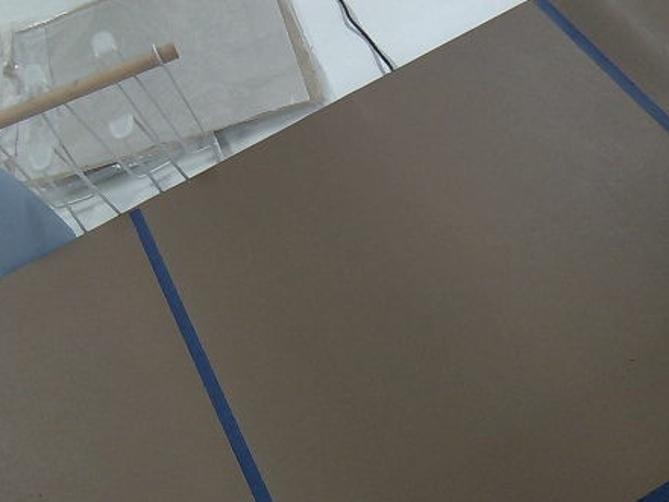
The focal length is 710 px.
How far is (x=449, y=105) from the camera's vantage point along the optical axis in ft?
1.958

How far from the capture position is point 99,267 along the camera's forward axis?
0.587 meters

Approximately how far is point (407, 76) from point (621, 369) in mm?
311

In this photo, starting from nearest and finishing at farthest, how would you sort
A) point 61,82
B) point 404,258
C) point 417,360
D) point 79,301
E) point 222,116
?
point 417,360
point 404,258
point 79,301
point 222,116
point 61,82

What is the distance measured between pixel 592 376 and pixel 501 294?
86mm

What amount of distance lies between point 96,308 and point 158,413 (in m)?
0.109

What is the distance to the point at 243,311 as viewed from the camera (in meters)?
0.540

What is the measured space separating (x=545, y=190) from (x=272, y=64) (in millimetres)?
381

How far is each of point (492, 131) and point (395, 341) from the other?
19.8 centimetres

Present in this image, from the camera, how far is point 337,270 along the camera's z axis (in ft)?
1.774

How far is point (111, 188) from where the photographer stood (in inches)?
30.31

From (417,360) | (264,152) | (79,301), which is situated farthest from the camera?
(264,152)

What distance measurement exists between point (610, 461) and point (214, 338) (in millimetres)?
291

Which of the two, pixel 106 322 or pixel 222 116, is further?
pixel 222 116

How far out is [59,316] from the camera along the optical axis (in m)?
0.571

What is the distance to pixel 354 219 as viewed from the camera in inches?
22.08

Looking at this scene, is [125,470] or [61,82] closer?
[125,470]

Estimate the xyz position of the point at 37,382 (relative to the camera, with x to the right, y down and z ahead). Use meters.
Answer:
(-0.225, 0.100, 0.546)

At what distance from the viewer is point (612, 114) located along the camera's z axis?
0.560 m

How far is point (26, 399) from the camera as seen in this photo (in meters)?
0.540

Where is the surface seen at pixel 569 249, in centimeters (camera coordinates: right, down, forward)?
(17.2, -0.1, 50.9)

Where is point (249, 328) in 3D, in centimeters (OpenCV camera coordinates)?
(-6.3, 5.8, 53.1)

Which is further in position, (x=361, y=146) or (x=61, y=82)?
(x=61, y=82)
